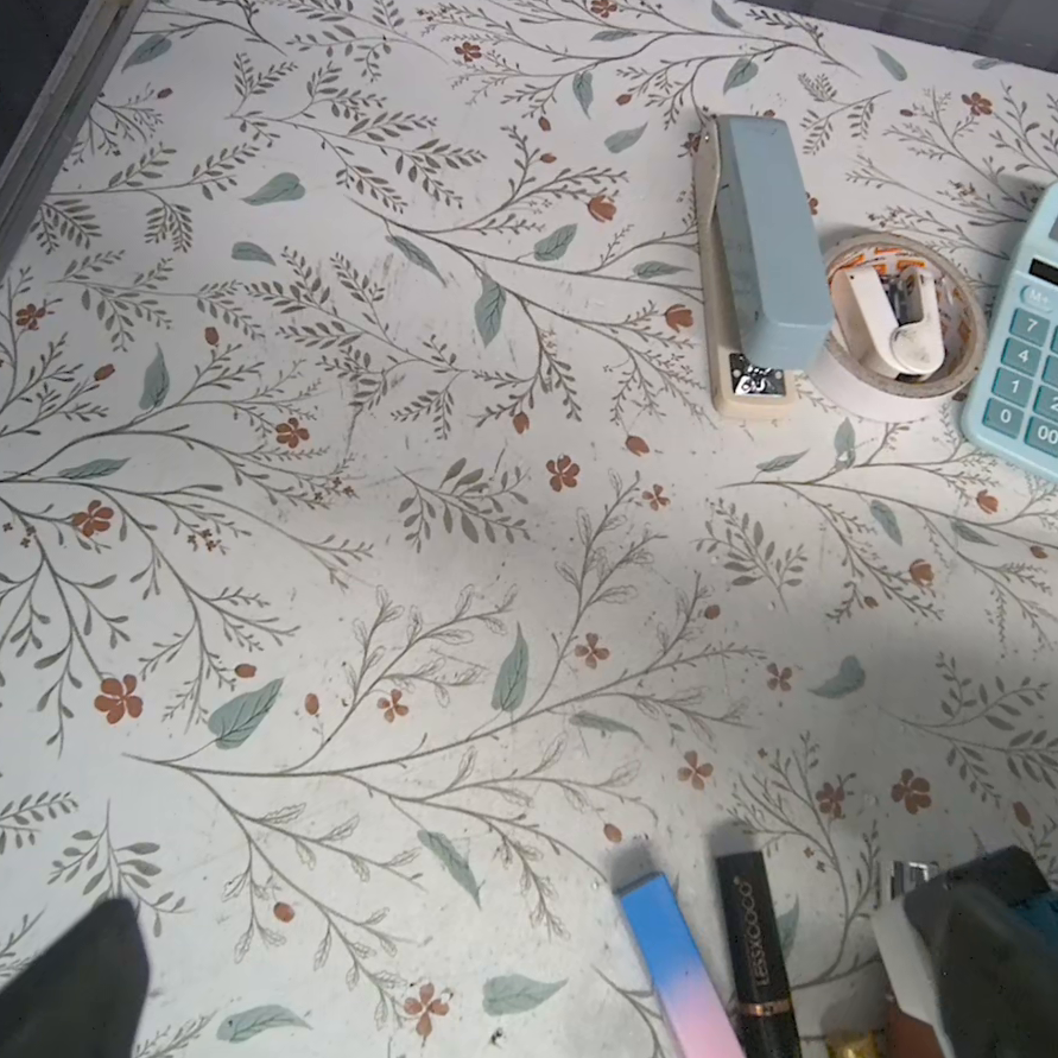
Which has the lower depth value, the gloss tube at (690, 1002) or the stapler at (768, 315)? The gloss tube
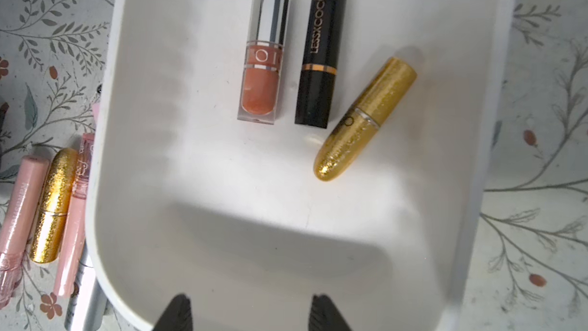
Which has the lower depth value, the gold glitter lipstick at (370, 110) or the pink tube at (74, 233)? The gold glitter lipstick
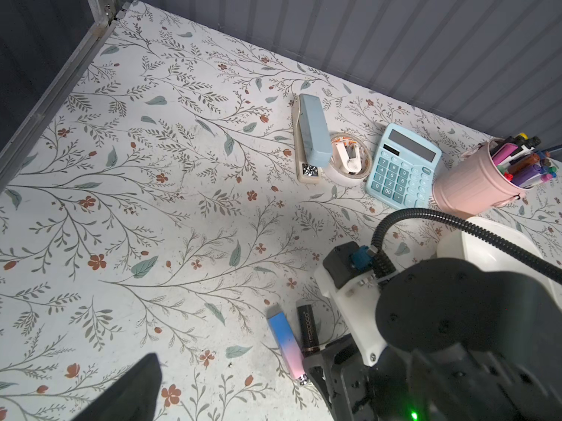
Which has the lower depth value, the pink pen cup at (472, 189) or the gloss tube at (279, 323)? The gloss tube
